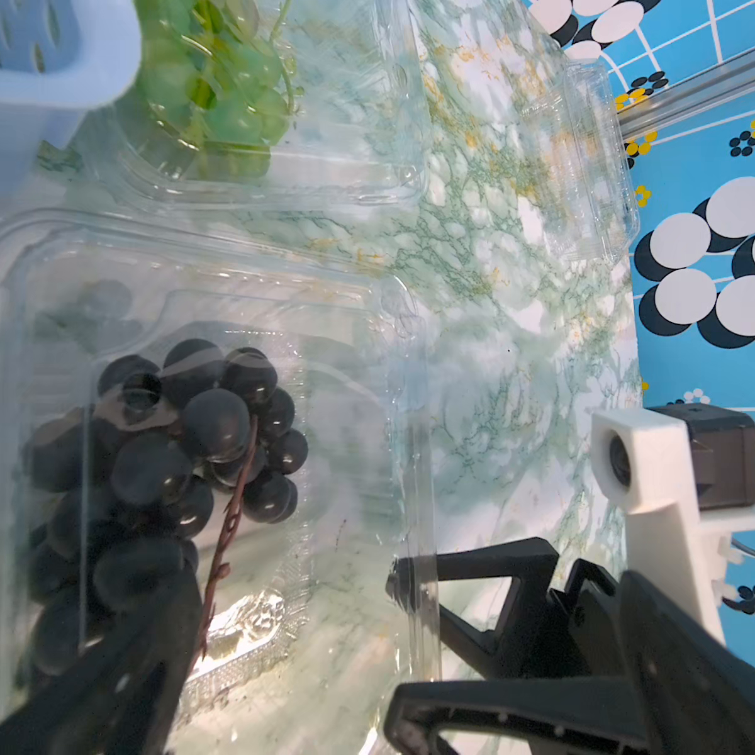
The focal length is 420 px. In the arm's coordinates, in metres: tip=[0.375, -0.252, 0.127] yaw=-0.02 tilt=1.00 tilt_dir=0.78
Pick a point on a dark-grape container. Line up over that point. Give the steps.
Dark-grape container: at (200, 275)
Going straight down, the gripper lands at: (199, 528)
Offset right in the image ~ -0.008 m
Offset up in the image ~ 0.096 m
Image right, in the arm's axes = (cos(yaw), sin(yaw)) = (cos(-0.02), sin(-0.02)) = (1.000, -0.020)
Image up, in the arm's axes = (-sin(yaw), cos(yaw)) = (0.020, 1.000)
Move = offset right * image right + offset up * image up = -0.008 * (1.000, -0.020) + 0.096 * (0.020, 1.000) = (-0.006, 0.096) m
Target = tip + move = (0.375, -0.252) + (-0.006, 0.096) = (0.369, -0.156) m
Distance to move = sqrt((-0.006)**2 + 0.096**2) = 0.096 m
Lined up before the move (within 0.02 m)? 0.096 >= 0.02, so no
